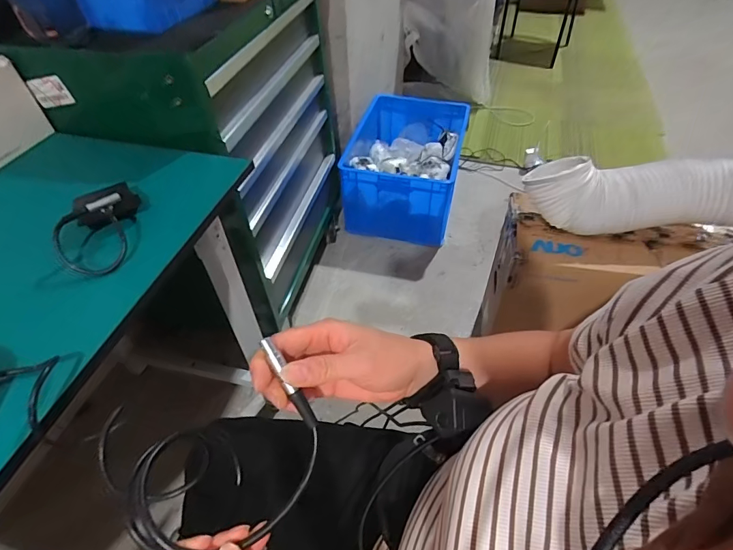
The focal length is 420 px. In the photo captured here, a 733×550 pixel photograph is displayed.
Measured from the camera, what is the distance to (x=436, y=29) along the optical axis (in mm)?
2272

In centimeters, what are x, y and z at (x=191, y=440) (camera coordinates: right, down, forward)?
(-39.9, 37.8, 95.9)

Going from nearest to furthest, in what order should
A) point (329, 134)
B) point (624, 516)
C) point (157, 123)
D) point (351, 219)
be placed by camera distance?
point (624, 516), point (157, 123), point (329, 134), point (351, 219)

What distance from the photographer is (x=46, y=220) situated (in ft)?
1.962

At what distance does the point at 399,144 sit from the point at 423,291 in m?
0.764

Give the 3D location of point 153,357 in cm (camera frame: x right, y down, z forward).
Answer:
(-57.1, 22.1, 113.6)

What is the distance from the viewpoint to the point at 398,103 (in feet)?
6.148

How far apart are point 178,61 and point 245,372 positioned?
76.0cm

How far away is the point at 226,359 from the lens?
3.782 feet

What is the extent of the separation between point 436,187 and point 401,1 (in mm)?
1307

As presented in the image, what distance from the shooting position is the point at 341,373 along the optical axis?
301 millimetres

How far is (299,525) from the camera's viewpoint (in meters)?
0.494

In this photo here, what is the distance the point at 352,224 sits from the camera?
1.683m

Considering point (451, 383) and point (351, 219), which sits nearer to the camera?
point (451, 383)

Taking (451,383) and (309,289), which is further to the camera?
(309,289)

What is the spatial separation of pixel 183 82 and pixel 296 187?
2.386ft

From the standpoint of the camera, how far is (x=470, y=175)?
1.964m

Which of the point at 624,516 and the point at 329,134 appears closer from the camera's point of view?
the point at 624,516

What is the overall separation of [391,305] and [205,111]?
34.64 inches

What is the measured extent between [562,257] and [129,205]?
83.0 centimetres

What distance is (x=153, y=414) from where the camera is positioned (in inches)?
40.13

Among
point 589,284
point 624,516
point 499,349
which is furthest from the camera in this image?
point 589,284

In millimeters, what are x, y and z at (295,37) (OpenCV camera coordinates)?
(-180, -604, 1072)
